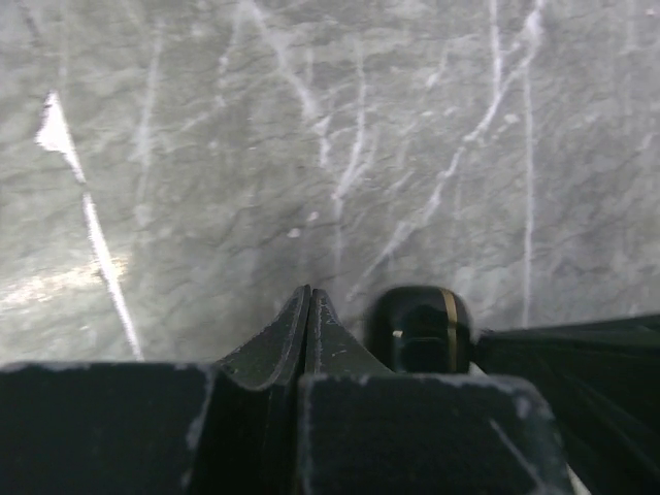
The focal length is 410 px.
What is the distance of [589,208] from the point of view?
22.5 cm

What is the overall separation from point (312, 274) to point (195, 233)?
1.93 inches

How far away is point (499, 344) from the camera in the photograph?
0.16 meters

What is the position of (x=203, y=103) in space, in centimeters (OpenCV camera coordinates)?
(-4.8, -5.7, 15.5)

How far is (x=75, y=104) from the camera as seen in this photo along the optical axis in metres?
0.14

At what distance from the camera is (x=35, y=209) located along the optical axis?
0.14 metres

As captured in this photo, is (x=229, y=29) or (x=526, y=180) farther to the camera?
(x=526, y=180)

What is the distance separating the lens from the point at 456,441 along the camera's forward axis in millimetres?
31

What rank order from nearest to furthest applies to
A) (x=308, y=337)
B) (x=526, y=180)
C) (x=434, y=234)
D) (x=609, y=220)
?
(x=308, y=337) < (x=434, y=234) < (x=526, y=180) < (x=609, y=220)

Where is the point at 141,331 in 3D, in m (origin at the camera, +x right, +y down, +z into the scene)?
(-0.067, 0.029, 0.144)

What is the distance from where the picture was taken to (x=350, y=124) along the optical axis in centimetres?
17.6

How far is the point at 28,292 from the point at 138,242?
3.8 cm

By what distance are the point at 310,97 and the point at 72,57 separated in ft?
0.29

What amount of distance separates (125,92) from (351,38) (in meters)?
0.10

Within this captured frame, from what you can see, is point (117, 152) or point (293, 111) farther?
point (293, 111)

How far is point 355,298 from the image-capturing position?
0.17 meters

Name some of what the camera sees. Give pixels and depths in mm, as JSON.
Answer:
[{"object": "case", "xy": [422, 325], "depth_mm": 159}]

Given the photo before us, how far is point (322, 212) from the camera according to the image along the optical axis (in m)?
0.17
